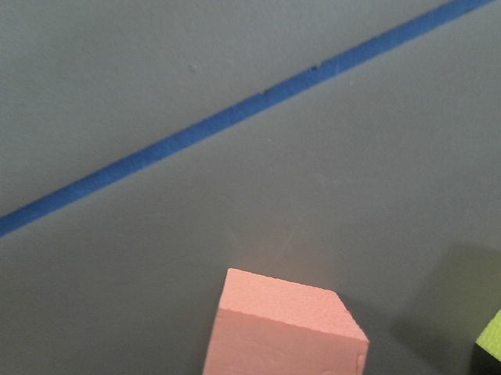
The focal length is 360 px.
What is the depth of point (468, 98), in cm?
19.5
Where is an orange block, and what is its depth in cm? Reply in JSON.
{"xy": [277, 327], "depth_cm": 14.0}
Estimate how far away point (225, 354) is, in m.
0.140
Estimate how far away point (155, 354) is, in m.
0.201
